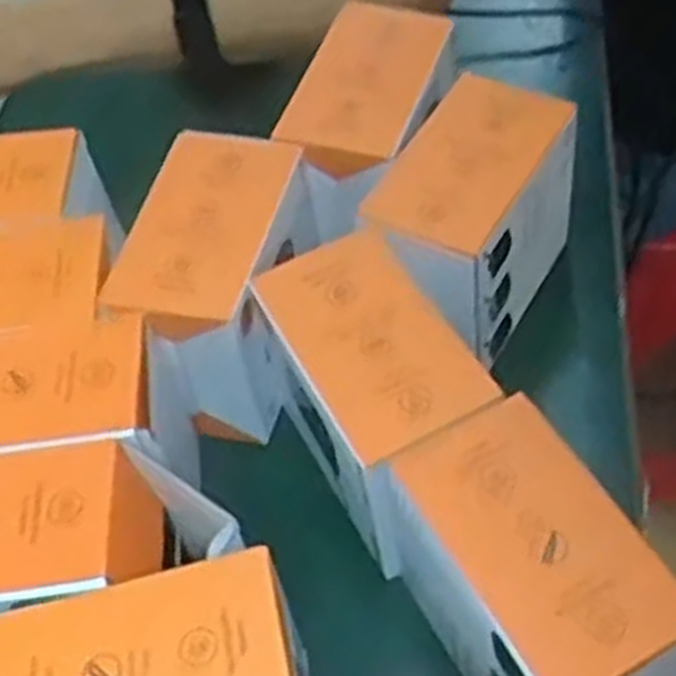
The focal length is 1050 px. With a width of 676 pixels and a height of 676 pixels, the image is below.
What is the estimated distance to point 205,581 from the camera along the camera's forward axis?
14.66 inches

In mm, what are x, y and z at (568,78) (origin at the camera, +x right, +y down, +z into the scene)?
(159, -179, 709)

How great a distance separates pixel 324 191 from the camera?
53.5 centimetres

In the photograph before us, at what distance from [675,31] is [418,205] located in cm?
55.1

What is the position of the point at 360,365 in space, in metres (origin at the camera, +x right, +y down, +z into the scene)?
(0.009, 0.011, 0.425)

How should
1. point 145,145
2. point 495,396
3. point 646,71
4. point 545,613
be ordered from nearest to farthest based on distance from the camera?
point 545,613 → point 495,396 → point 145,145 → point 646,71

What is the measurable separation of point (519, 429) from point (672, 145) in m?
0.74

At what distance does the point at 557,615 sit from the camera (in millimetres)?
345

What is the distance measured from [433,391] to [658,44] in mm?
660

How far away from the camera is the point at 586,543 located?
36.5cm

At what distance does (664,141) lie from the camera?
1.04m

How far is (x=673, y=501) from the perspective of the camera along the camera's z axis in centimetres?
128.1

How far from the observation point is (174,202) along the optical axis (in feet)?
1.63

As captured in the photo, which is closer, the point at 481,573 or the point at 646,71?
the point at 481,573

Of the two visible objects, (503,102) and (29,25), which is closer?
(503,102)

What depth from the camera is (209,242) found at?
479 millimetres

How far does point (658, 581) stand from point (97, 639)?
19.3cm

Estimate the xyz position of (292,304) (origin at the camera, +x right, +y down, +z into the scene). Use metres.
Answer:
(-0.019, -0.014, 0.443)

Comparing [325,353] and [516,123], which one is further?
[516,123]

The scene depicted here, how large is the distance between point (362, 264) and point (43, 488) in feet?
0.53

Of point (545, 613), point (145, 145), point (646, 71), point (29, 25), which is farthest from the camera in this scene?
point (646, 71)

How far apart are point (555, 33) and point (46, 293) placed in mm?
406

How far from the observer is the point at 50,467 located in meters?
0.41
